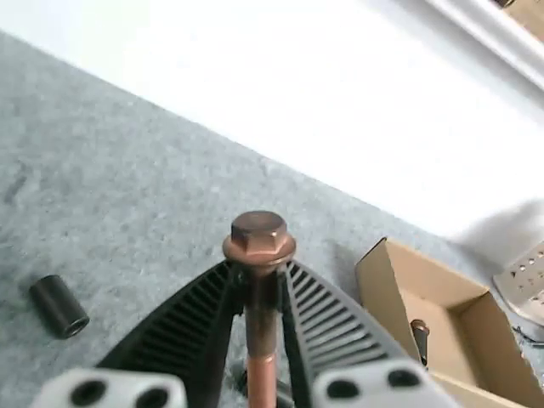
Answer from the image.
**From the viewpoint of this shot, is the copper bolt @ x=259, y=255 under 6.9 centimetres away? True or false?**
false

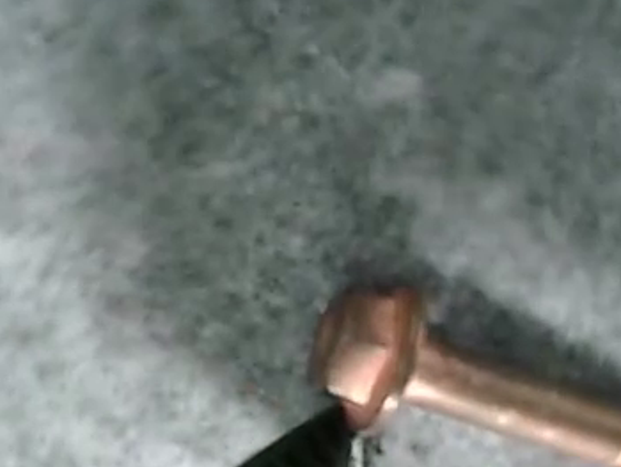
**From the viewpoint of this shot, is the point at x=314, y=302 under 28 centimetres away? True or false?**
true

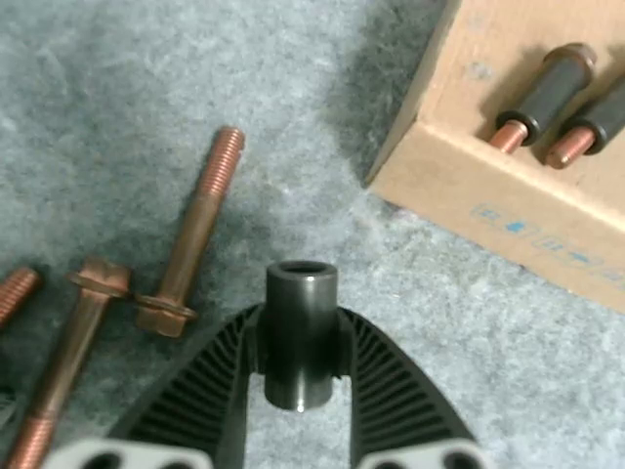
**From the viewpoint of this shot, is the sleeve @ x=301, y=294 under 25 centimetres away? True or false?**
true

